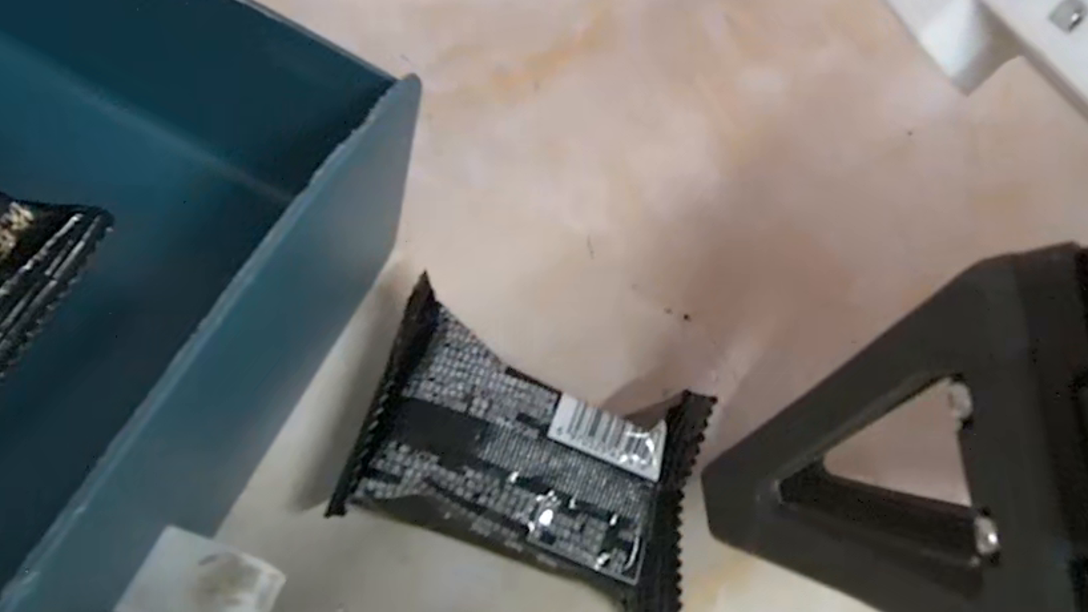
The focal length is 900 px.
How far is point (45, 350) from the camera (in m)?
0.192
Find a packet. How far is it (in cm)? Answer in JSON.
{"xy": [483, 458], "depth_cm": 19.4}
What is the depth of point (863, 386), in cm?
16.7
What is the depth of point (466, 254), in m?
0.237
